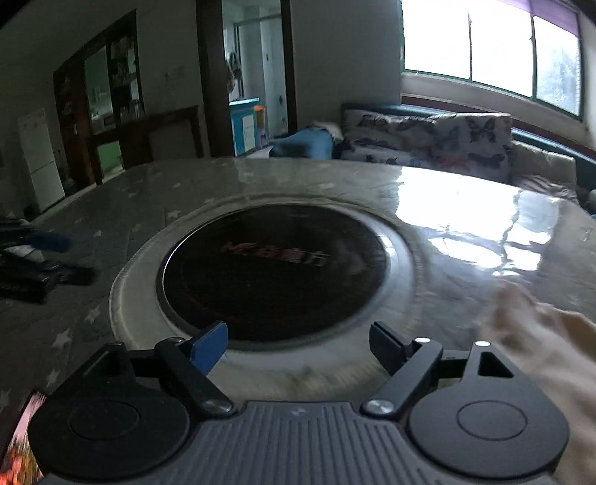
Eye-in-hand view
From the grey table @ (x=111, y=231), how far is the surface at (x=440, y=55)?
approximately 9.2 ft

From the camera, how far is the black round hob @ (x=271, y=272)?
approximately 0.8 ft

Guess how far the grey table @ (x=111, y=231) is from the lens.
approximately 1.1 ft

Estimate the distance between the camera and the surface at (x=174, y=131).
approximately 7.4 ft

Next, the distance between the surface at (x=174, y=131) and the black round hob @ (x=271, y=272).
approximately 8.6 ft

what's the real distance the surface at (x=214, y=38) to the surface at (x=523, y=340)
approximately 9.0 ft

